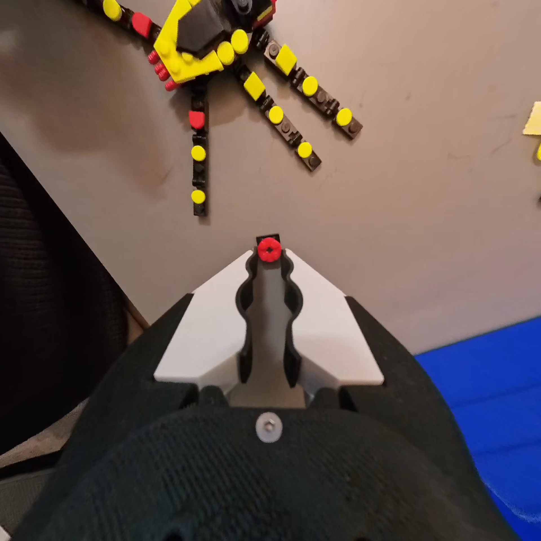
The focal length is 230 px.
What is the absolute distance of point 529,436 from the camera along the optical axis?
0.110m

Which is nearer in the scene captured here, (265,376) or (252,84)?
(252,84)

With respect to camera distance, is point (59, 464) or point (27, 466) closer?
point (59, 464)

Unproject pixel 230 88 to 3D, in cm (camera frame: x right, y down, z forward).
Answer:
(-2.2, -10.3, 12.9)

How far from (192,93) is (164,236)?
88 mm

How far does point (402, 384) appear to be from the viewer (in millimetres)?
62

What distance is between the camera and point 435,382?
156mm

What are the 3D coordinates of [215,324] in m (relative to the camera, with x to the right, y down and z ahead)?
(-0.019, 0.019, 0.080)

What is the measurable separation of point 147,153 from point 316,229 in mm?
118

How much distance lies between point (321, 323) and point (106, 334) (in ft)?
0.747

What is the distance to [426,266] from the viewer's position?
0.159m

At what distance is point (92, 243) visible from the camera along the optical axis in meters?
0.165

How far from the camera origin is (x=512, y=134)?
0.130 metres

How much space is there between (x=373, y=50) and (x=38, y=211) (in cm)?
22.8

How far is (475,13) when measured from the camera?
4.46 inches

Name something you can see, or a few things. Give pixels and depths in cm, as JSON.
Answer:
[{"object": "grey table", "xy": [409, 234], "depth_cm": 15.3}, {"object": "small red round stud", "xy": [268, 248], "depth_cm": 15.3}]

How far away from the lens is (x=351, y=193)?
14.5cm

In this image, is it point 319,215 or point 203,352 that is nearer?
point 203,352
